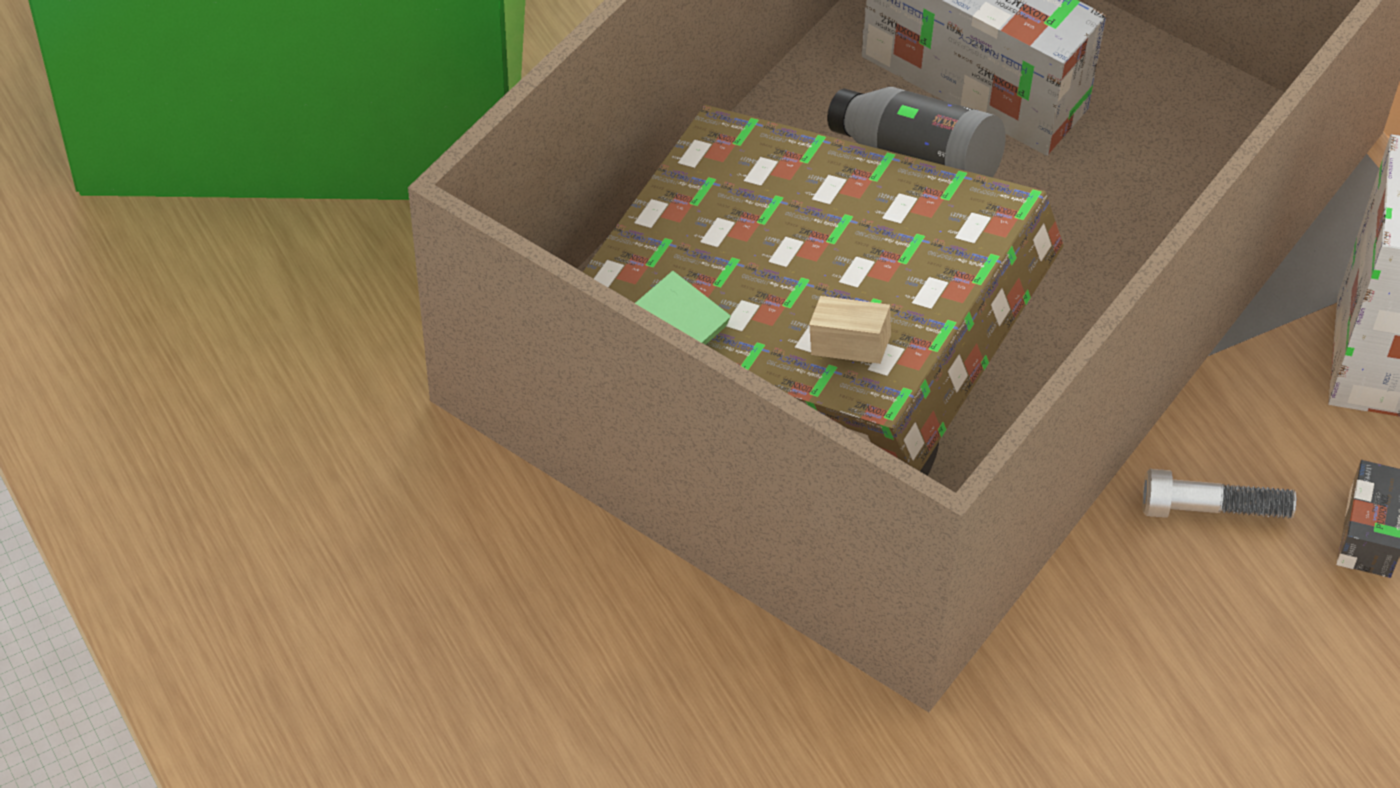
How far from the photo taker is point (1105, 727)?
174.2cm

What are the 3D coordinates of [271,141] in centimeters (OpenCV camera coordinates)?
(-29.5, -17.4, 193.3)

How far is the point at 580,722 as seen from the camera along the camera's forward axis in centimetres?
173.7

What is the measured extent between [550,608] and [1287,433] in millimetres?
508

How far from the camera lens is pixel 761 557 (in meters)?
1.743

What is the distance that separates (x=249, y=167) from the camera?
1955 millimetres

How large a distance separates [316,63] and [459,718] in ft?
1.489

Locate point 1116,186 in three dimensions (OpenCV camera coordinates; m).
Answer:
(0.296, -0.148, 1.998)

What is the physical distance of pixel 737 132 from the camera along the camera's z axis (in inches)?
73.99

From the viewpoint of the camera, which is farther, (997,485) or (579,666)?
(579,666)

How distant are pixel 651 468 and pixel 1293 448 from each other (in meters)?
0.441

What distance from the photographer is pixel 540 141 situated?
5.895 feet

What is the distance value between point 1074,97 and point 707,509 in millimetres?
461

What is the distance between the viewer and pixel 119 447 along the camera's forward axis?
6.080 ft

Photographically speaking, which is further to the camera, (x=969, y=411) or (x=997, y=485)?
(x=969, y=411)

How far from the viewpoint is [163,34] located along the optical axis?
1.847m

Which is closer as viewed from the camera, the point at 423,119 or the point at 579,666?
the point at 579,666
